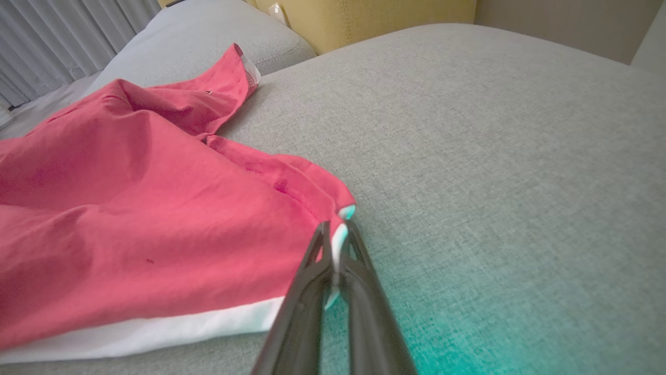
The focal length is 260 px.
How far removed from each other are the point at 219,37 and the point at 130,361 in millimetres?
665

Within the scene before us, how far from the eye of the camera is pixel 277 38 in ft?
1.731

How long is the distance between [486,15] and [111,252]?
693 millimetres

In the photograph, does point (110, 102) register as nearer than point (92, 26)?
Yes

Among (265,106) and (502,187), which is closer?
(502,187)

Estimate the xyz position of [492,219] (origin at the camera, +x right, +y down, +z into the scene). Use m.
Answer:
(0.072, 0.005, 0.115)

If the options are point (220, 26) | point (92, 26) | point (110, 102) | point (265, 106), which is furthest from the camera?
point (92, 26)

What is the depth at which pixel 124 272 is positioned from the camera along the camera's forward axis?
4.22 inches

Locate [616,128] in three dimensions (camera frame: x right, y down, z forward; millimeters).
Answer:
(162, -45, 138)

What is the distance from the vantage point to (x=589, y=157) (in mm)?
128

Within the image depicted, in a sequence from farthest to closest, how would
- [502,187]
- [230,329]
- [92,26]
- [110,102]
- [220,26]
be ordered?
1. [92,26]
2. [220,26]
3. [110,102]
4. [502,187]
5. [230,329]

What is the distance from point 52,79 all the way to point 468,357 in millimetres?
4286

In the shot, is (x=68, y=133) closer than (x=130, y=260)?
No

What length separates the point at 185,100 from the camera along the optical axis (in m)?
0.192

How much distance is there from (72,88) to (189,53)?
311.8cm

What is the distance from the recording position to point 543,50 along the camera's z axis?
218 mm

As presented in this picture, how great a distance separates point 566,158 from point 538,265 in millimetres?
71

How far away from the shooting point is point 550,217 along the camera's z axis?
0.111 m

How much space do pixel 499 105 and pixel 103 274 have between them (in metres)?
0.239

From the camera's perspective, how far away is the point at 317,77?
0.257 metres

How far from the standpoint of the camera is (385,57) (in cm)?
26.2

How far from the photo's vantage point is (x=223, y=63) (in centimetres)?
25.9

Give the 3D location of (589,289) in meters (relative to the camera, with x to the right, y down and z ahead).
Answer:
(0.095, 0.030, 0.091)
